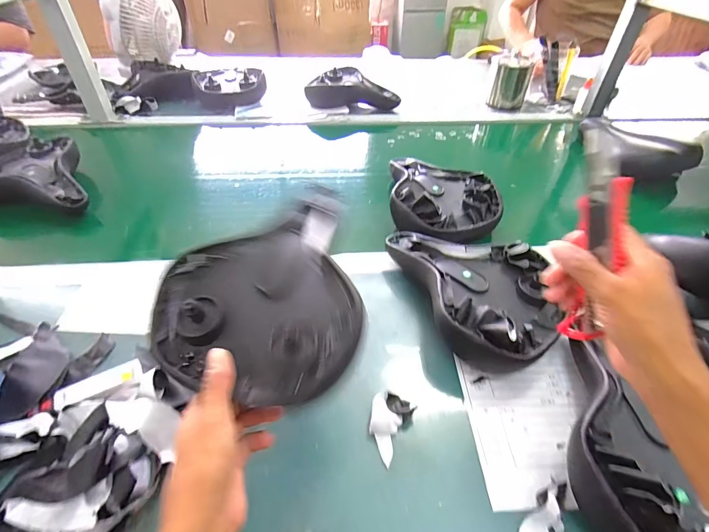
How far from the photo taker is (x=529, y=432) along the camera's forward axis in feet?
1.283

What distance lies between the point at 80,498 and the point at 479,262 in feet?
1.588

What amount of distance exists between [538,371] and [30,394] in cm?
55.4

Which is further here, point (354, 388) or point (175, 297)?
point (354, 388)

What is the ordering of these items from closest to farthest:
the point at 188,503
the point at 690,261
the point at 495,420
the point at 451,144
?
the point at 188,503, the point at 495,420, the point at 690,261, the point at 451,144

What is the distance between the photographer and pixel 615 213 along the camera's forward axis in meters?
0.282

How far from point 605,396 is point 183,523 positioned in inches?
14.40

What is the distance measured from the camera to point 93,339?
454mm

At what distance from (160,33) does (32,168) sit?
26.13 inches

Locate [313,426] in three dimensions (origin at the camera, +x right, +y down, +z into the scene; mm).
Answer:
(-42, 167, 389)

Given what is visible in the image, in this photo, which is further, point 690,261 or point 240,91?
point 240,91

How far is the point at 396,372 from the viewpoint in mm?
438

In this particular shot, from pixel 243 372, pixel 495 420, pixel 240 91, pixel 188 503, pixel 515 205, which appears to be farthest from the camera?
pixel 515 205

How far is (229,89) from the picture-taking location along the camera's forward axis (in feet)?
3.393

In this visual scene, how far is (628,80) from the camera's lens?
1783 millimetres

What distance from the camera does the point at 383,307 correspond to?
513 mm

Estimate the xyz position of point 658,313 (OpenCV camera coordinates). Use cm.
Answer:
(20.5, 3.2, 25.2)

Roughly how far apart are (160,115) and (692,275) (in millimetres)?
1156

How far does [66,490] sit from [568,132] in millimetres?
1253

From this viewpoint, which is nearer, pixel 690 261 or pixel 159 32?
pixel 690 261

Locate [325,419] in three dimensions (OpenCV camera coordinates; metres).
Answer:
(-0.031, 0.162, 0.395)

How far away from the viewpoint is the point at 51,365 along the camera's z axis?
1.361 feet

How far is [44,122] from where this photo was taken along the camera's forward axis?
887 mm
